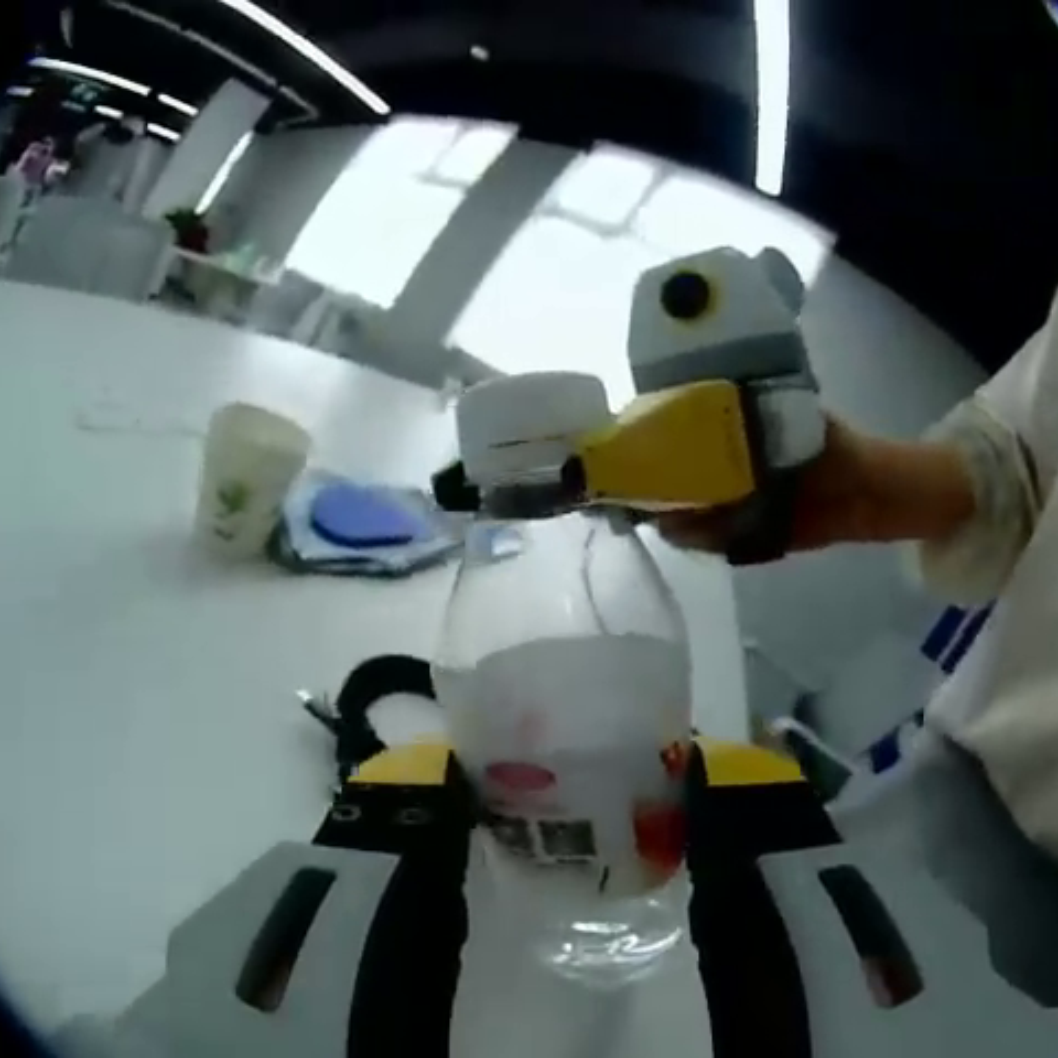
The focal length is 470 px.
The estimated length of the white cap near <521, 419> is 2.9 centimetres.
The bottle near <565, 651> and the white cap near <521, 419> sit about 4.2 centimetres from each other.
